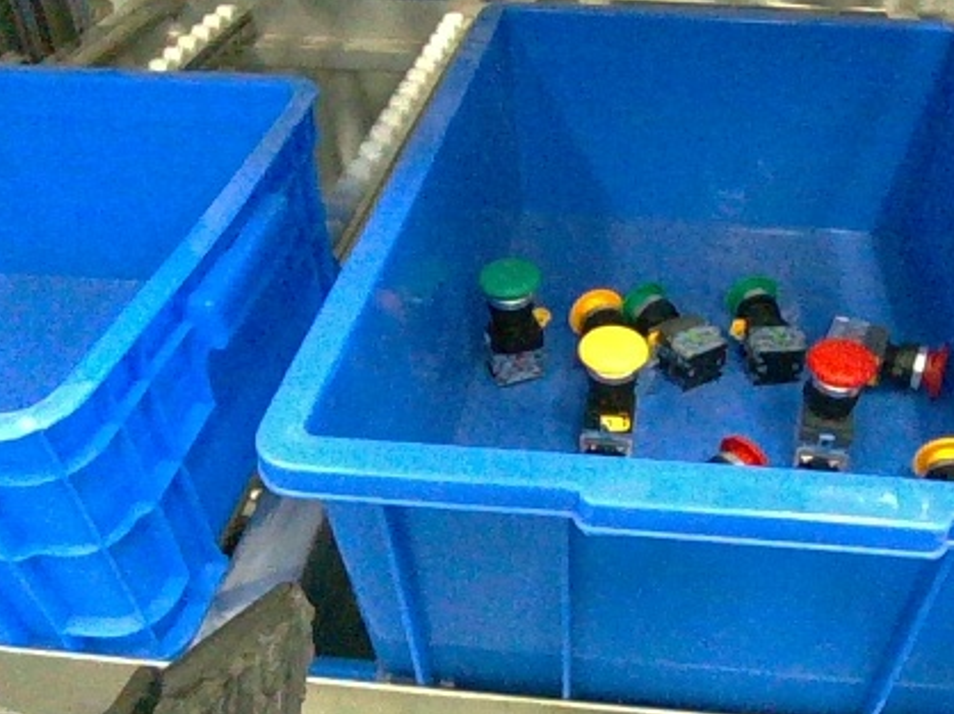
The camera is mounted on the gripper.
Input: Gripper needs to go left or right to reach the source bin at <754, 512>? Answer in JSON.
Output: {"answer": "right"}
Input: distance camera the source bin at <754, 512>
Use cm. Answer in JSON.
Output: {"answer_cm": 30.2}
